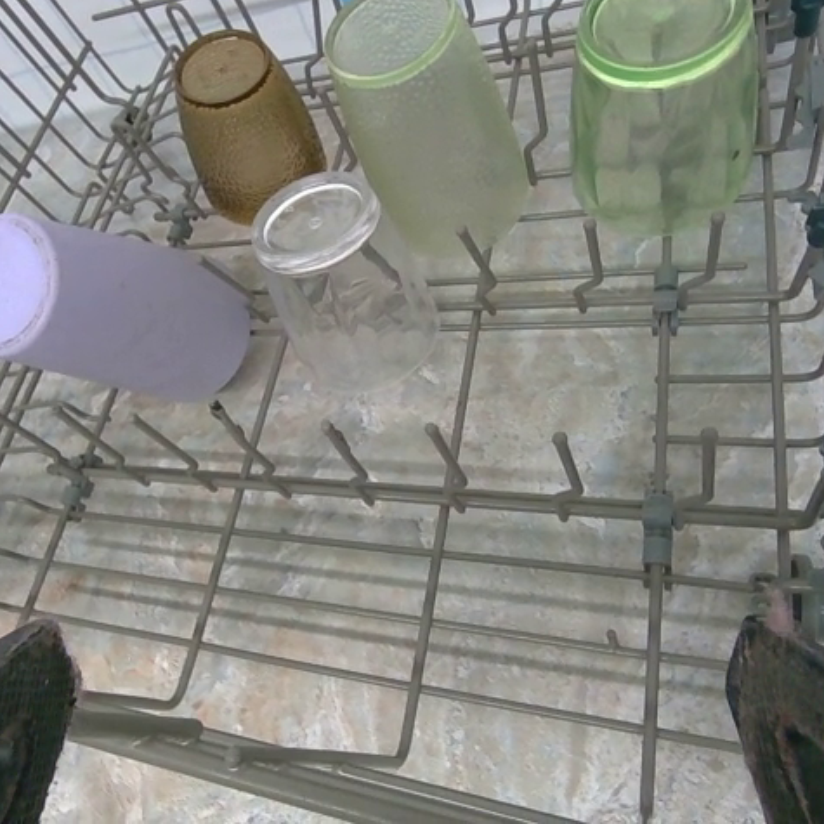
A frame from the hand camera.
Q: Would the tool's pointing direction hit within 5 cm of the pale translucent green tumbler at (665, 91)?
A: nope
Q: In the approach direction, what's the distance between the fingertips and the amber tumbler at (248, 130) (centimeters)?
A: 28.9
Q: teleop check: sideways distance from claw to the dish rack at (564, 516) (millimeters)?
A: 68 right
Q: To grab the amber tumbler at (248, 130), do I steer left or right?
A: left
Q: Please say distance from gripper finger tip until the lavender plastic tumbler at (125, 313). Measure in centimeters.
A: 25.1
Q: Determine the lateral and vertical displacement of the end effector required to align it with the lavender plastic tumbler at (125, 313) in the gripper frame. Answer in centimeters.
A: 12.1 left; 2.1 down
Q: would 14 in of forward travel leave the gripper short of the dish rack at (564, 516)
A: nope
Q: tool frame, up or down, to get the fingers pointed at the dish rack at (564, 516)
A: down
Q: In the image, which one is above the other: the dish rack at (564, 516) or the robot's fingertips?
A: the dish rack at (564, 516)
